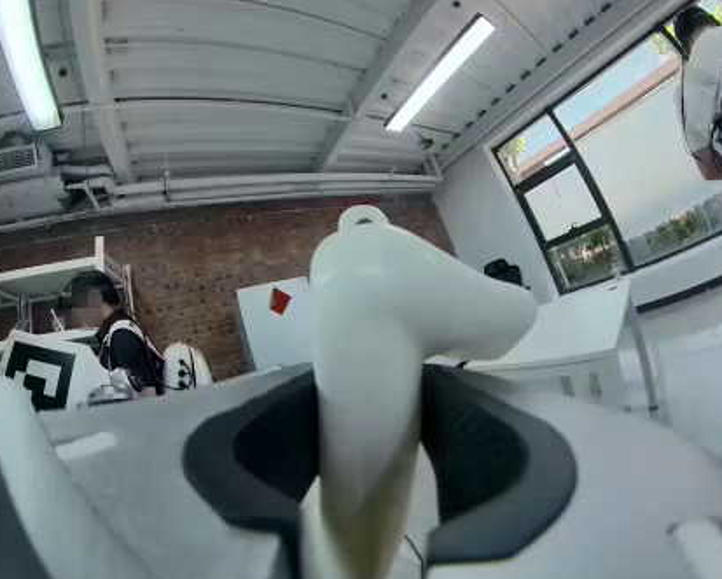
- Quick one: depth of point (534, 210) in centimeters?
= 285
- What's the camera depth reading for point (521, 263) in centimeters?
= 301
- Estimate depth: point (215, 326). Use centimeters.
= 213
